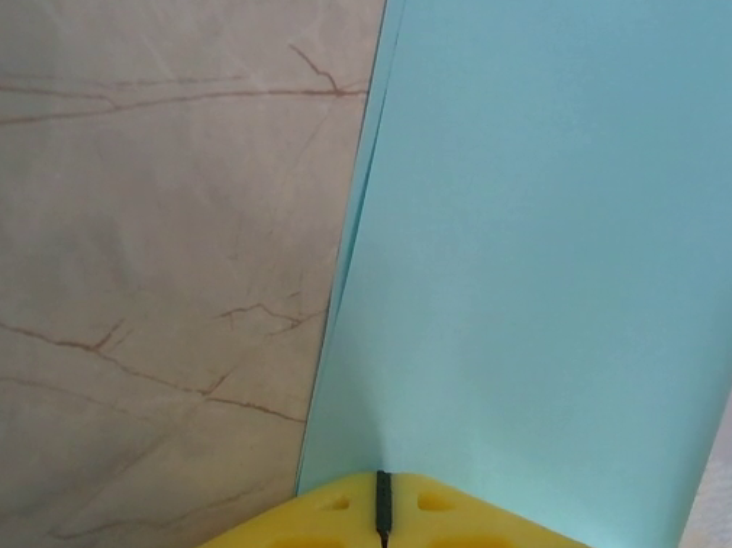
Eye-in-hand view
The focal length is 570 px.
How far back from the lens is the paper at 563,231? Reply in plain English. 10.3 centimetres or so.
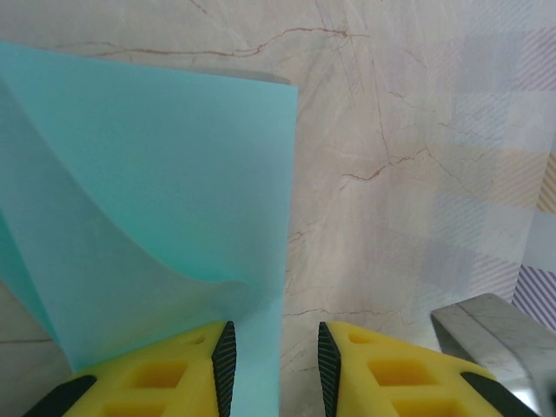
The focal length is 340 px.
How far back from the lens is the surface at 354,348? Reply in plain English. 7.2 centimetres or so.
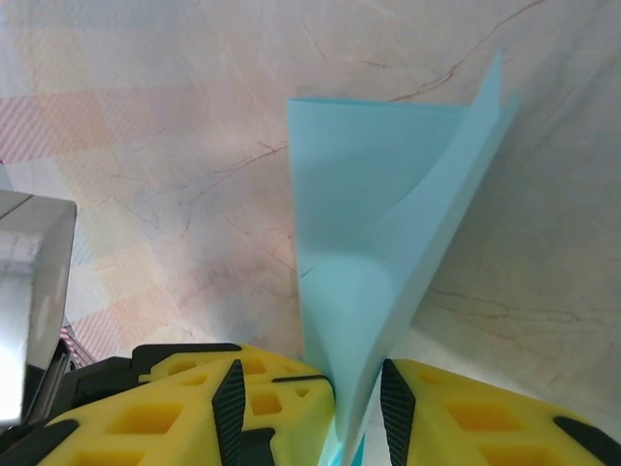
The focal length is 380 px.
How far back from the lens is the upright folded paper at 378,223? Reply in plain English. 10.1 centimetres or so.
